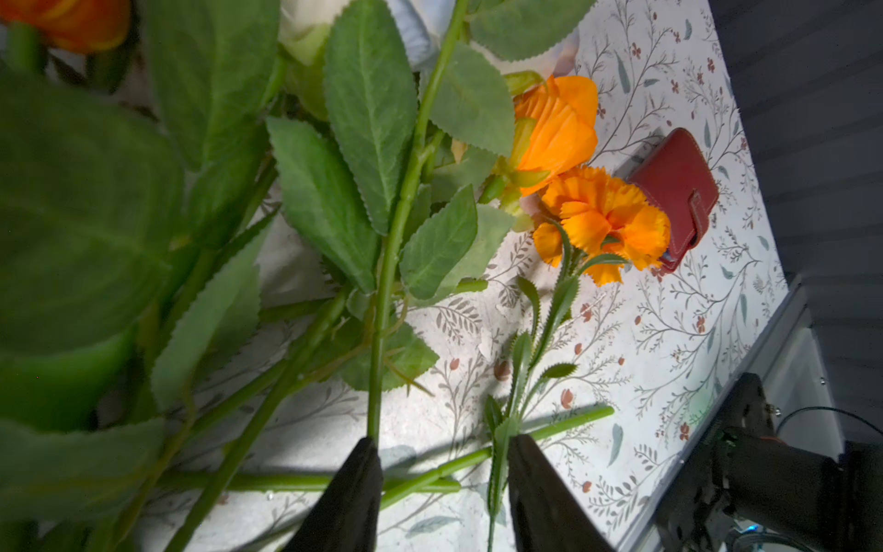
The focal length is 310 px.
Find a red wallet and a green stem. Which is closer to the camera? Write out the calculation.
Red wallet: at (676, 181), depth ≈ 24.1 cm
Green stem: at (194, 516), depth ≈ 8.8 cm
Compare the depths: 8.8 < 24.1
Closer to the camera: green stem
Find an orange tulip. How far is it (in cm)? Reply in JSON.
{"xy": [81, 25], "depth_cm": 7.7}
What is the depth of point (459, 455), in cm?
16.3
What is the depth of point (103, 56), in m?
0.089
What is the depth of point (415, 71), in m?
0.104
